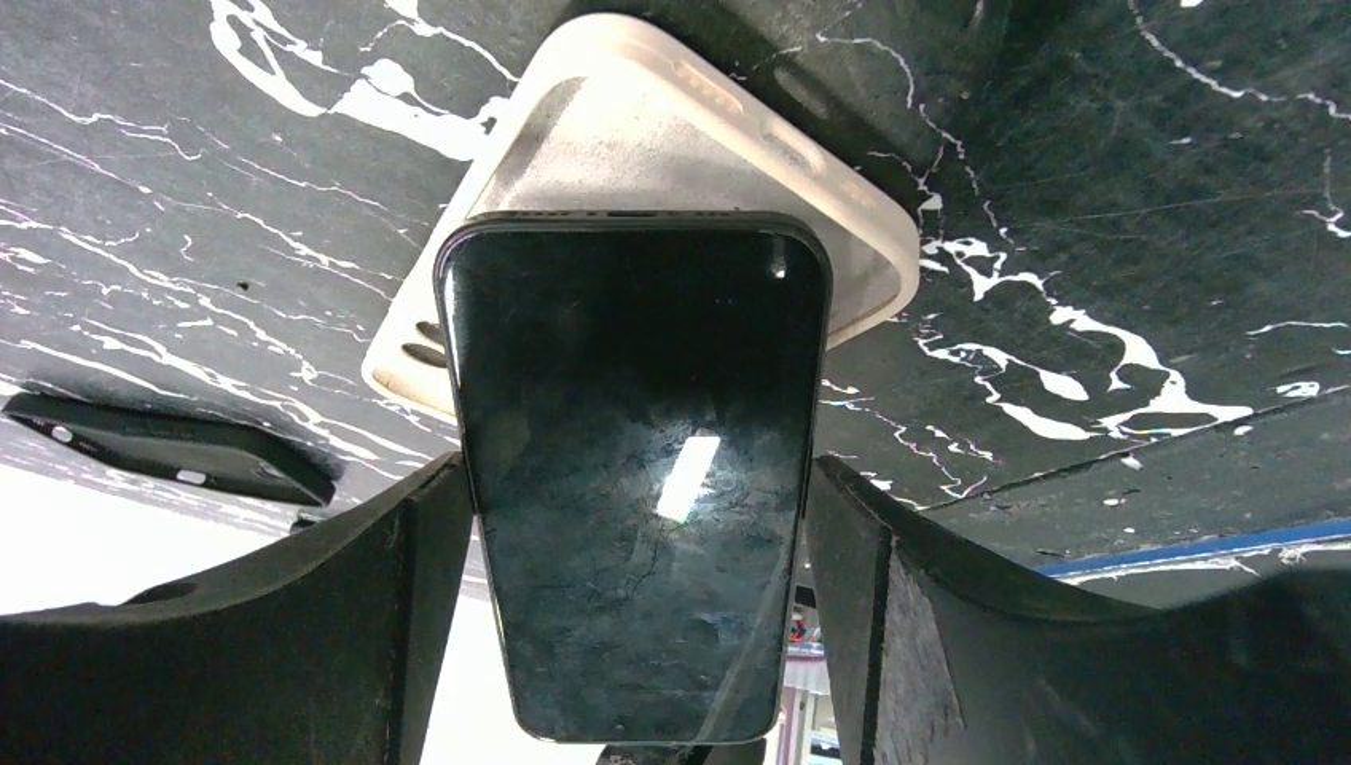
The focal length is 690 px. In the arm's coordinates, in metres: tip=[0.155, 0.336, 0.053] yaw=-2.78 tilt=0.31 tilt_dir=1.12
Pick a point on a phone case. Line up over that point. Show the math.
Phone case: at (631, 131)
Spot straight below the gripper: (640, 471)
Error right in the image ~ -0.008 m
Error up in the image ~ 0.061 m
Image right, in the arm's axes = (cos(yaw), sin(yaw)) = (cos(-2.78), sin(-2.78)) = (-0.935, -0.354)
Image up, in the arm's axes = (-sin(yaw), cos(yaw)) = (0.354, -0.935)
Move = error right * image right + error up * image up = -0.008 * (-0.935, -0.354) + 0.061 * (0.354, -0.935) = (0.029, -0.054) m
New position = tip + move = (0.155, 0.336) + (0.029, -0.054) = (0.184, 0.282) m
Length of the move = sqrt(0.029**2 + (-0.054)**2) = 0.061 m
Lined up already (within 0.02 m)? 0.061 >= 0.02, so no
